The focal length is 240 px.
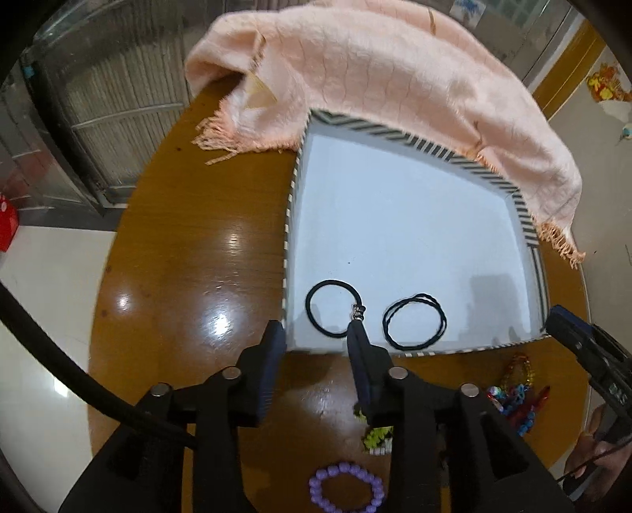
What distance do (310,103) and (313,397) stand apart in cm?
32.3

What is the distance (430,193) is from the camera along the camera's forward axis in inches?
9.88

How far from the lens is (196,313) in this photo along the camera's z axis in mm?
169

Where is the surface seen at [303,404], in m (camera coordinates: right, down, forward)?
(-0.010, 0.105, 0.161)

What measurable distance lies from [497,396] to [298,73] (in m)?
0.442

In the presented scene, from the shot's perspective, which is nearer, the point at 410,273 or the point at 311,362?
the point at 311,362

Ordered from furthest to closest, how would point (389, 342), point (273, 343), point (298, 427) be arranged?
point (389, 342), point (298, 427), point (273, 343)

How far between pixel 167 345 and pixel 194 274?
6.2 cm

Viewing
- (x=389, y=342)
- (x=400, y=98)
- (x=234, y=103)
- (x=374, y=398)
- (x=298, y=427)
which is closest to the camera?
(x=374, y=398)

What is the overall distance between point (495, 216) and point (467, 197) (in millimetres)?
61

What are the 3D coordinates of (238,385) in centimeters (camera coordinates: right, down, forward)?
(-2.7, 4.2, 7.3)

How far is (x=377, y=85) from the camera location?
23.9 centimetres

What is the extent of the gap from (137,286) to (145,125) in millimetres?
799

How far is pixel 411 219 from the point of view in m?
0.231

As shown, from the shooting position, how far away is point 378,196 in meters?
0.232

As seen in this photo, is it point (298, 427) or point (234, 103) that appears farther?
point (234, 103)

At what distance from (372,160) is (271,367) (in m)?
0.237

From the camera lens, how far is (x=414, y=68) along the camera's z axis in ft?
0.667

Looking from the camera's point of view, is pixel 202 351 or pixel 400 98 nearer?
pixel 202 351

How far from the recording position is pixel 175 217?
0.192 m

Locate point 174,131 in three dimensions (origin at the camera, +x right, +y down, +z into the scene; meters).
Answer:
(-0.175, -0.165, 0.227)

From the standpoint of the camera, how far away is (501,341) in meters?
0.209

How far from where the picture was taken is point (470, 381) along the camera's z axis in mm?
188
